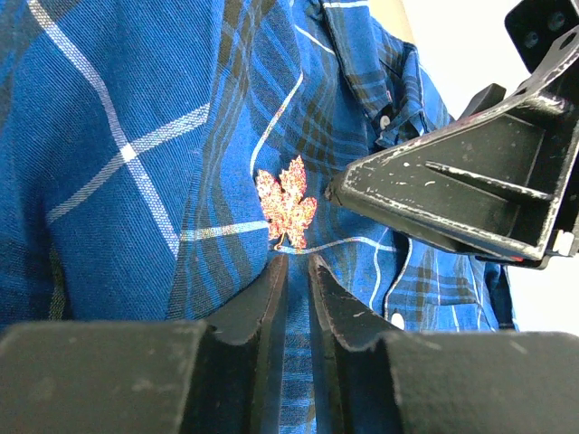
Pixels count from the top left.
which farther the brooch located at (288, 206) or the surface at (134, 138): The brooch located at (288, 206).
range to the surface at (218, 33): 88mm.
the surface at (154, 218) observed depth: 83mm.
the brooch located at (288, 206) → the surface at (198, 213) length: 72mm.
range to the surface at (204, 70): 85mm.
